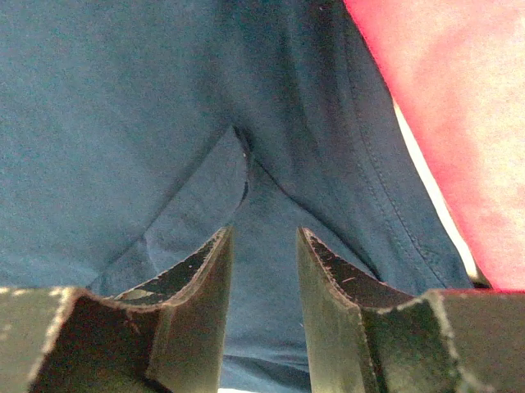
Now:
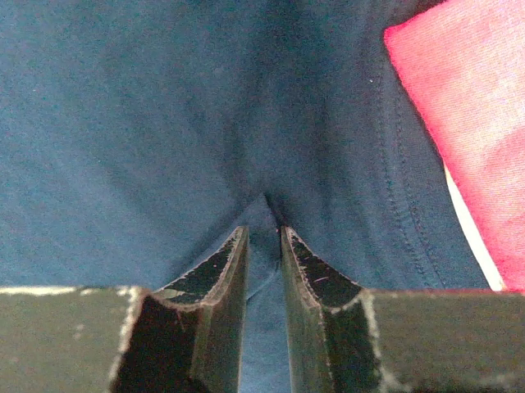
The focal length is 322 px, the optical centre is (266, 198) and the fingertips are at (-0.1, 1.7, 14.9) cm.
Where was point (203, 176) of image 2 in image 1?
[179, 111]
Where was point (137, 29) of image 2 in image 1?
out of view
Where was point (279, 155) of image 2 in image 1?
[244, 86]
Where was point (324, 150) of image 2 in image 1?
[283, 79]
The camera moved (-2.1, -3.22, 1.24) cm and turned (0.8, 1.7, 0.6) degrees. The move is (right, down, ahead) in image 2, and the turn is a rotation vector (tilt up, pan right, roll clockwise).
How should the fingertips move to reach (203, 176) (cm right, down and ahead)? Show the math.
In image 1: (179, 111)
Lens distortion: small
With the camera's turn undone = (179, 111) rotated by (-0.8, -1.7, -0.6) degrees = (168, 116)
Disparity in y = 116 - 176 = -60 px
Pixels from centre = 116 - 198 = -82 px
Depth = (focal length × move down - pixels from centre × move ahead) / disparity = (322 × (-3.22) - (-82) × 1.24) / (-60) = (-1036.84 - (-101.68)) / (-60) = -935.16 / (-60) = 15.6 cm
Right of the camera = (x - centre x) × depth / focal length = (203 - 266) × 15.6 / 322 = -3.1 cm
Down from the camera = (y - centre y) × depth / focal length = (176 - 198) × 15.6 / 322 = -1.1 cm
Offset = (right, down, depth) - fingertips = (-3.1, -1.1, 15.6) - (-0.1, 1.7, 14.9) = (-3.0, -2.8, 0.7) cm
Is that point where the fingertips would close? no
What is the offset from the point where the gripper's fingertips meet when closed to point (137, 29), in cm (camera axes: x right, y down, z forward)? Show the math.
In image 1: out of view, so can't triangulate
Estimated depth ≈ 13.9 cm
Right of the camera = (x - centre x) × depth / focal length = (137 - 266) × 13.9 / 322 = -5.6 cm
Down from the camera = (y - centre y) × depth / focal length = (29 - 198) × 13.9 / 322 = -7.3 cm
Offset = (right, down, depth) - fingertips = (-5.6, -7.3, 13.9) - (-0.1, 1.7, 14.9) = (-5.5, -9.0, -1.0) cm
Is that point where the fingertips would close? no
